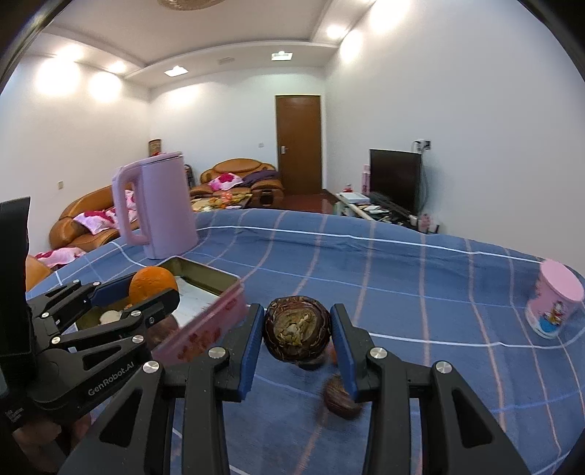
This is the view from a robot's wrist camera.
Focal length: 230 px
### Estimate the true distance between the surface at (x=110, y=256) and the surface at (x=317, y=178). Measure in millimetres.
4313 millimetres

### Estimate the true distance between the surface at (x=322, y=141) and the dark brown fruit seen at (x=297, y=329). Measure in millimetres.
4541 millimetres

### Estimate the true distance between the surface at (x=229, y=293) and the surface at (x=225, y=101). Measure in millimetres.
4508 millimetres

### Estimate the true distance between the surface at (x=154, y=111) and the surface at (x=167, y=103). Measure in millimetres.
331 millimetres

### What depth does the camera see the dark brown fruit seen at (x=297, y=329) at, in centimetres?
10.2 centimetres

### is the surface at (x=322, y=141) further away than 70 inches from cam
yes

